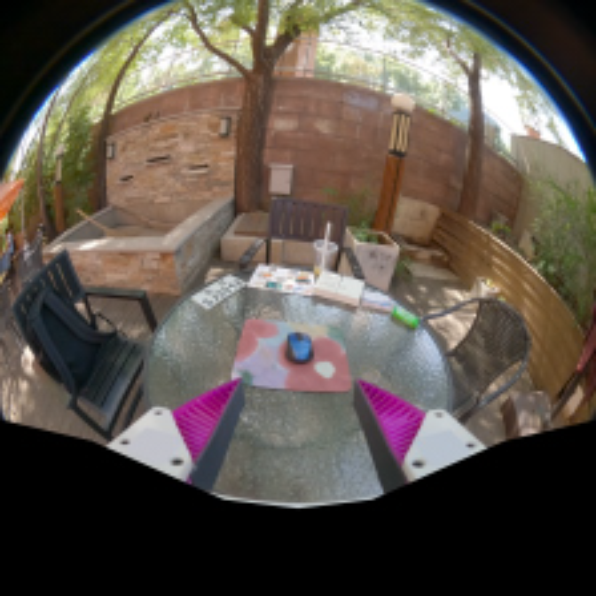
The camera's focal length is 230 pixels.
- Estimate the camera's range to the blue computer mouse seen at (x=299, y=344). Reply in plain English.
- It's 514 mm away.
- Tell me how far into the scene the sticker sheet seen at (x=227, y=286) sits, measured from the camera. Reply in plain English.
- 724 mm or so.
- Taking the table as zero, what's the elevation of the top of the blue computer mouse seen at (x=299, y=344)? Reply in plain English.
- It reaches 36 mm.
